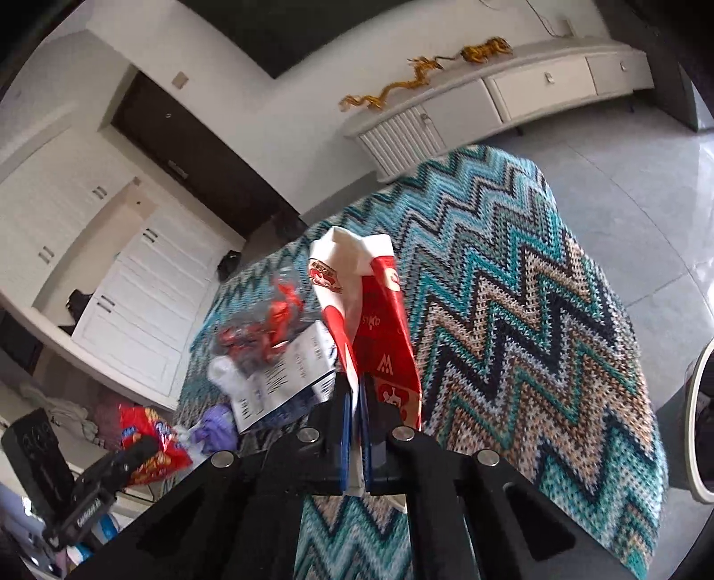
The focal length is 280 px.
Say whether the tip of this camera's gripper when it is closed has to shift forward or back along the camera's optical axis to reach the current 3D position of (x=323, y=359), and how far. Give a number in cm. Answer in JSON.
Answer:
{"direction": "forward", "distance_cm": 8.4}

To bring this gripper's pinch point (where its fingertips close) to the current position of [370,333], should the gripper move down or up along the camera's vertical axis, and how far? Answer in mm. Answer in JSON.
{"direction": "up", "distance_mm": 27}

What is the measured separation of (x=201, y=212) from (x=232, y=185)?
0.414m

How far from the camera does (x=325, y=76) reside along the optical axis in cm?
91.1

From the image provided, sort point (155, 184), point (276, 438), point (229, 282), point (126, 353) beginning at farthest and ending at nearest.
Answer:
point (155, 184) > point (126, 353) > point (229, 282) > point (276, 438)

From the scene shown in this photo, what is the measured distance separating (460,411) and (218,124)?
1646 mm

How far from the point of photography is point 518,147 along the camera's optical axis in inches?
35.34

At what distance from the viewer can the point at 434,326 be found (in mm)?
200

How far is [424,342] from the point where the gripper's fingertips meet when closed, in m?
0.088

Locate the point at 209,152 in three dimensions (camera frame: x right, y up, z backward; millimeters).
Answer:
(-1171, 1295, -1758)

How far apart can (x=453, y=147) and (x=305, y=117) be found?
72.5 cm

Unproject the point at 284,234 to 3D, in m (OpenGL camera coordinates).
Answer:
(-0.443, 0.501, -1.712)

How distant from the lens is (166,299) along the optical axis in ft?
5.799

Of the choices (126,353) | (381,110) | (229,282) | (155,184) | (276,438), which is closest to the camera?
(276,438)

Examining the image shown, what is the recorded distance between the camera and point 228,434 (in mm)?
249

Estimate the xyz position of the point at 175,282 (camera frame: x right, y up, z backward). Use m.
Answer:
(-1.420, 0.225, -1.867)

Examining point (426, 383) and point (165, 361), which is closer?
point (426, 383)

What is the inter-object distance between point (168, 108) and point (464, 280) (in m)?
2.528

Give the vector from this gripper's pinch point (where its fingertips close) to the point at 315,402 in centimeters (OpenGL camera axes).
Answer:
(-3.1, -3.8, -8.6)

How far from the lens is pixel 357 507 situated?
0.507 feet

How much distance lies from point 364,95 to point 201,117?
2.921 ft

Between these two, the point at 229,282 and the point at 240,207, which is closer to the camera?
the point at 229,282

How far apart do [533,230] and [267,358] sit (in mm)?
253

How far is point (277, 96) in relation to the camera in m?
0.997

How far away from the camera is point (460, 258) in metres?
0.217

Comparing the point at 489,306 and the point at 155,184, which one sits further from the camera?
the point at 155,184

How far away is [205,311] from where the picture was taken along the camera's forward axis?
2.073 metres
